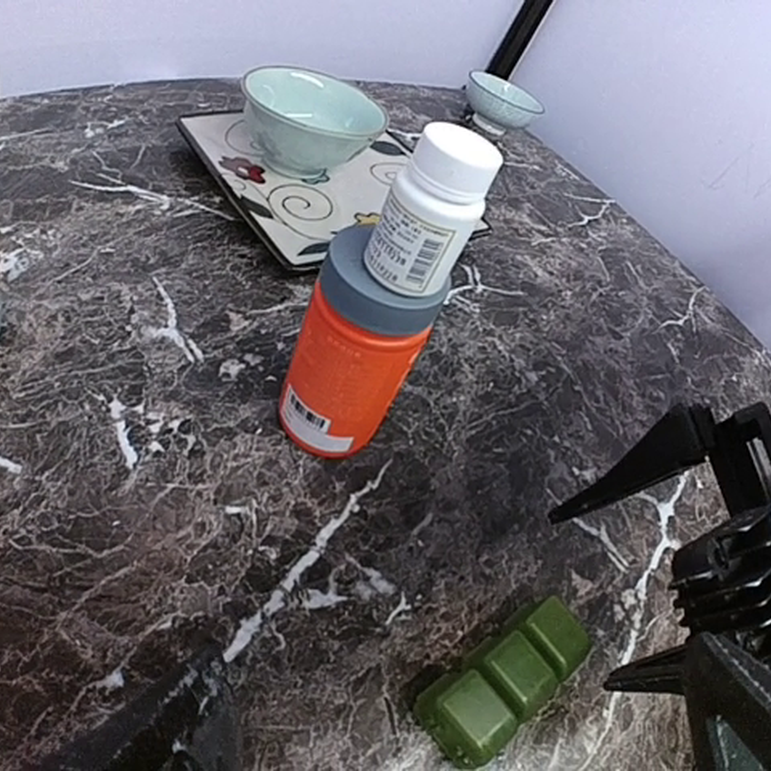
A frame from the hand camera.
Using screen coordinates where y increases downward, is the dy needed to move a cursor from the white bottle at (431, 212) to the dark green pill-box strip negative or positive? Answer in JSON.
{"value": "positive"}
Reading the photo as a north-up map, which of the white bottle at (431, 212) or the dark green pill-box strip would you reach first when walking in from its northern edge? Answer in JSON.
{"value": "the white bottle"}
